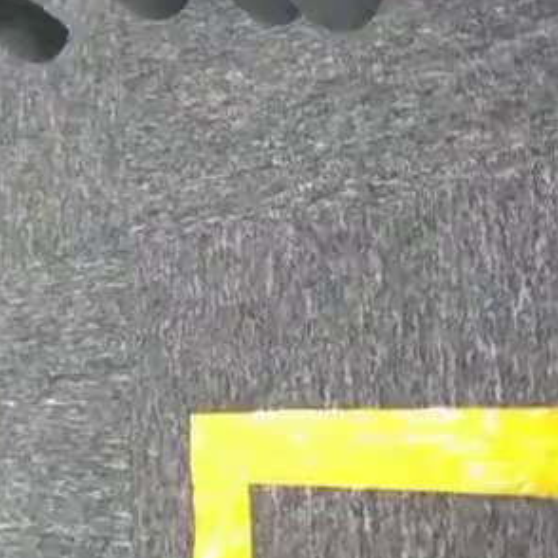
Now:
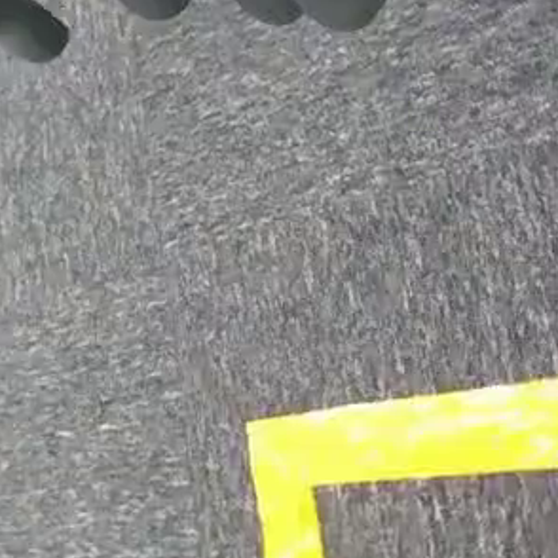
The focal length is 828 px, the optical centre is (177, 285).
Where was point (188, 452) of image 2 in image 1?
[131, 436]
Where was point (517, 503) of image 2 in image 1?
[443, 523]
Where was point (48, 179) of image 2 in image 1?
[20, 147]
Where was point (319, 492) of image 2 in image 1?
[255, 490]
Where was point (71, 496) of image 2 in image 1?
[8, 465]
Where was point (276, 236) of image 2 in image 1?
[242, 235]
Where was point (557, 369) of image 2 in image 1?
[497, 399]
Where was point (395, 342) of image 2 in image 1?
[346, 354]
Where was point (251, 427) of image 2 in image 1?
[195, 420]
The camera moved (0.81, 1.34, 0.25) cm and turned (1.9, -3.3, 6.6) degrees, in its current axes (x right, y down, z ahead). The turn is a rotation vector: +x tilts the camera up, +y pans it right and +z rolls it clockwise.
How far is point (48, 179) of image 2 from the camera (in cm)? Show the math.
Same point in image 1: (20, 147)
Lens distortion: small
Corrected for the turn = (20, 147) rotated by (-1.9, 3.3, -6.6) degrees = (56, 192)
Shift in y = 192 - 179 = 13 px
Pixels from centre = 192 - 285 = -93 px
Depth = (focal length × move down - pixels from centre × move ahead) / shift = (828 × 1.34 - (-93) × 0.25) / 13 = (1109.52 - (-23.25)) / 13 = 1132.77 / 13 = 87.1 cm
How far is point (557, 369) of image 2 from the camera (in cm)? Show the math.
Same point in image 1: (497, 399)
Lens distortion: small
Corrected for the turn = (497, 399) rotated by (-1.9, 3.3, -6.6) degrees = (568, 389)
Shift in y = 389 - 369 = 20 px
Pixels from centre = 389 - 285 = 104 px
Depth = (focal length × move down - pixels from centre × move ahead) / shift = (828 × 1.34 - 104 × 0.25) / 20 = (1109.52 - 26) / 20 = 1083.52 / 20 = 54.2 cm
